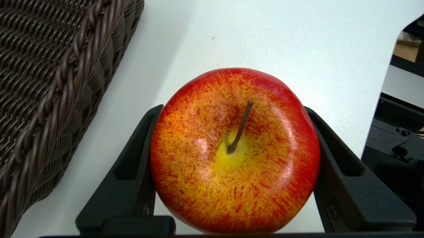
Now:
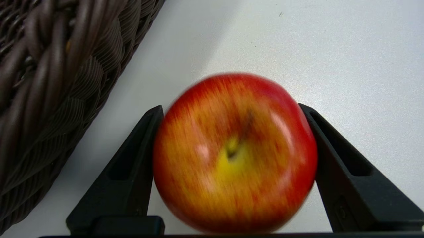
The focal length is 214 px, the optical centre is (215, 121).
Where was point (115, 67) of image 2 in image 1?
[100, 88]
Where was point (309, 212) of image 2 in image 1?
hidden
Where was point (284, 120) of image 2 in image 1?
moved
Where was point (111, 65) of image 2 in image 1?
[97, 87]
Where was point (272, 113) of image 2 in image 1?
moved
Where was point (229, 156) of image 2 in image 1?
moved
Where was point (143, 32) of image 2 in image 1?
[117, 62]
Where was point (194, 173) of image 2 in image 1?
moved
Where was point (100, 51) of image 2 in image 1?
[89, 79]
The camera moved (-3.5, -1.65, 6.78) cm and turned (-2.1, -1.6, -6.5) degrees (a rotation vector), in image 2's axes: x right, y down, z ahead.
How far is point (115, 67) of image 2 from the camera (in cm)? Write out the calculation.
In image 1: (100, 88)
Lens distortion: small
With the camera's turn undone = (100, 88) rotated by (2.1, 1.6, 6.5) degrees = (112, 68)
Parallax in x = 112 - 115 = -3 px, too small to triangulate
Depth by eye ≈ 13.9 cm
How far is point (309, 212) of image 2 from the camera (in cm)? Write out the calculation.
In image 1: hidden, so can't triangulate
Depth by eye ≈ 15.2 cm
